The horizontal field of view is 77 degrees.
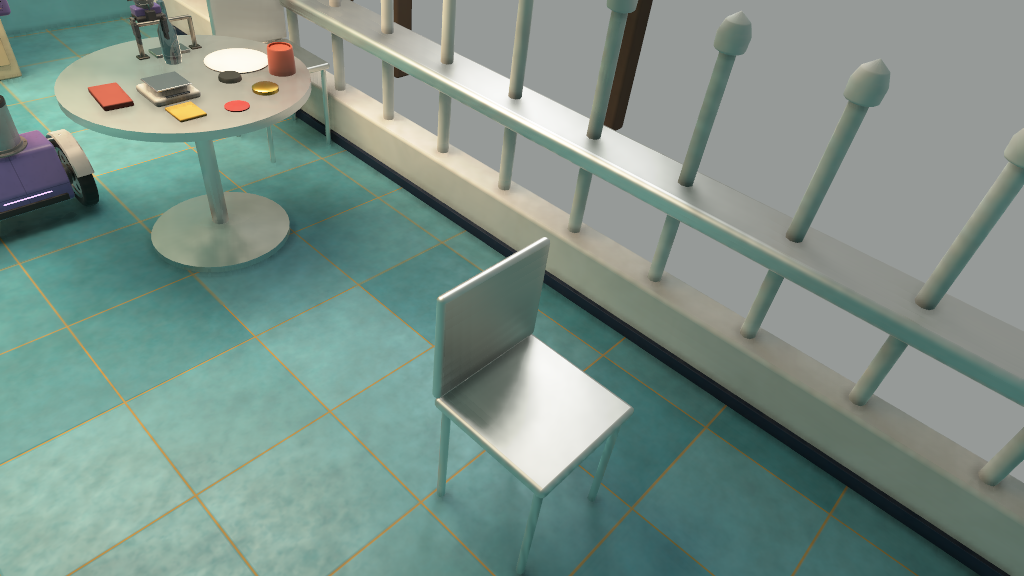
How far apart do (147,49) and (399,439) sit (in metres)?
1.96

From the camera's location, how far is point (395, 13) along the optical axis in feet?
14.05

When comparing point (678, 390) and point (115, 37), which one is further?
point (115, 37)

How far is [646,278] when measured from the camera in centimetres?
270.3

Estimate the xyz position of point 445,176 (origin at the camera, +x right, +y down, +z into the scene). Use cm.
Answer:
(-33.2, -55.7, 325.1)

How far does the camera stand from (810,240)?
2.21m

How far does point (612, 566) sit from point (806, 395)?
36.95 inches

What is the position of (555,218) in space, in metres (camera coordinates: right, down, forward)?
(0.198, -0.317, 2.966)

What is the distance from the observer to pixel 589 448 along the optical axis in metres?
1.77

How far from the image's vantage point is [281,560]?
193.3cm

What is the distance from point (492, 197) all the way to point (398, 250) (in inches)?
20.31

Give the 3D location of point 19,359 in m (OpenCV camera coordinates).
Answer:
(-1.802, 0.262, 2.382)

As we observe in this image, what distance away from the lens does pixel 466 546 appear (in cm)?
202.9

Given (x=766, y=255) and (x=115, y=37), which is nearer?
(x=766, y=255)

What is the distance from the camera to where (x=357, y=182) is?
3519 millimetres

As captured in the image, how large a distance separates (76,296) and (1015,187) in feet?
10.66

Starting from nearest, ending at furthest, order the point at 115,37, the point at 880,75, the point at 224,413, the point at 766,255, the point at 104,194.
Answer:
1. the point at 880,75
2. the point at 766,255
3. the point at 224,413
4. the point at 104,194
5. the point at 115,37

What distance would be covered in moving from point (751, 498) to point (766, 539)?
15.2 centimetres

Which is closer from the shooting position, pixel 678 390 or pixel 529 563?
pixel 529 563

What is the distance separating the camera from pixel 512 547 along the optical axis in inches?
80.45

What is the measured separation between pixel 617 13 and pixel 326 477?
6.155 feet

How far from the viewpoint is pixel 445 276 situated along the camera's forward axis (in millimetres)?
3005

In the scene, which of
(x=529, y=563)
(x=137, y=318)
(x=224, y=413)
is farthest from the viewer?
(x=137, y=318)
